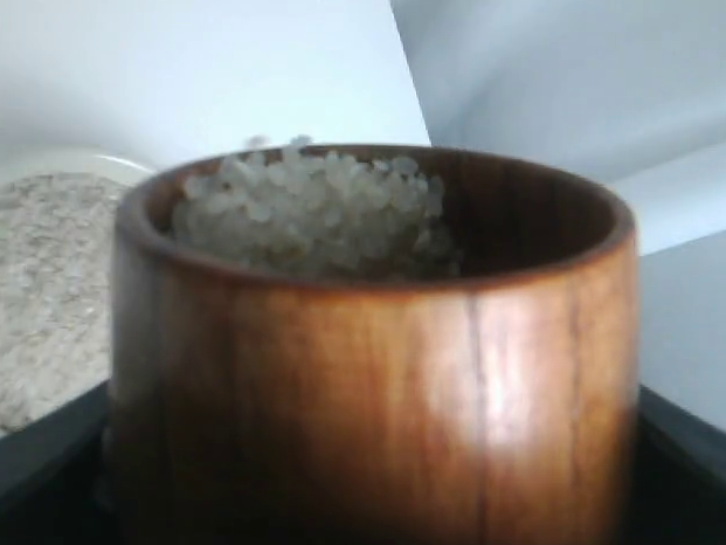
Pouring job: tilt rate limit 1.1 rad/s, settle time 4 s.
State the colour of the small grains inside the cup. The grains inside the cup are a translucent whitish colour.
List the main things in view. Wooden cup, small pale grains, round container with speckled contents, pale smooth surfaces
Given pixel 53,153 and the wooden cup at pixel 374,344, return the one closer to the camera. The wooden cup at pixel 374,344
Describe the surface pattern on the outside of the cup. The outside of the cup is glossy with vertical wood-grain streaks.
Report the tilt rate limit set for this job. The tilt rate limit is 1.1 rad/s.
